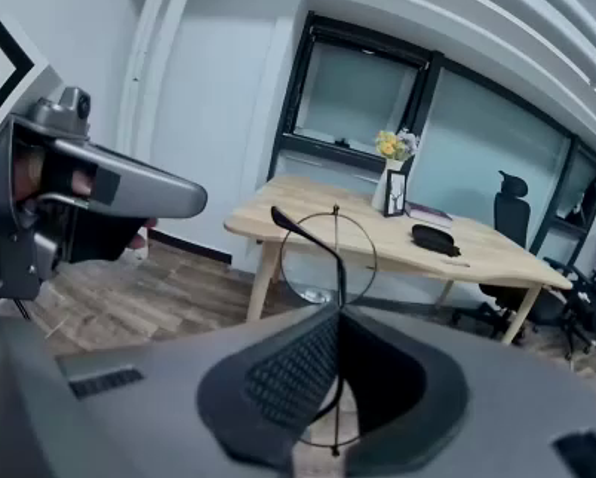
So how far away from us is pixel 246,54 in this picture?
98.6 cm
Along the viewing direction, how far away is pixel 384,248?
61.0 cm
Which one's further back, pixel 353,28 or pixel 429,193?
Pixel 429,193
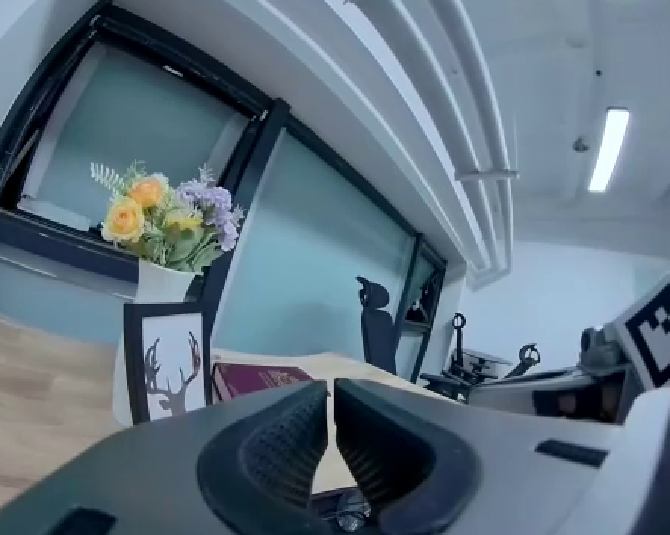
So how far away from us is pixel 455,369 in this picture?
218.7 cm
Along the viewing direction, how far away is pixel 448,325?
270.3 cm
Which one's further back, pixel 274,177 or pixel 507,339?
Pixel 507,339
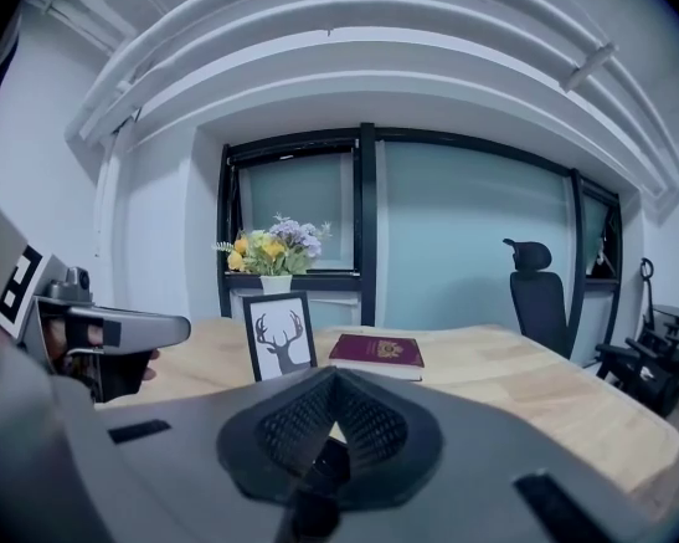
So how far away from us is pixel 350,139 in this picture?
93.4 cm
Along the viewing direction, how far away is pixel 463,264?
100.4 cm
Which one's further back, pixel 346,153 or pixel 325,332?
Pixel 346,153
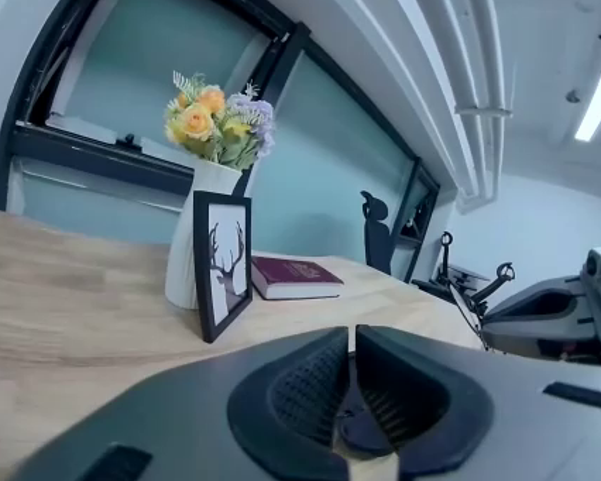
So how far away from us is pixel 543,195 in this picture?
191.8 cm
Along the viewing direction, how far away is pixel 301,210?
131.1 cm
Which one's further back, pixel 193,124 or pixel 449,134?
Pixel 449,134
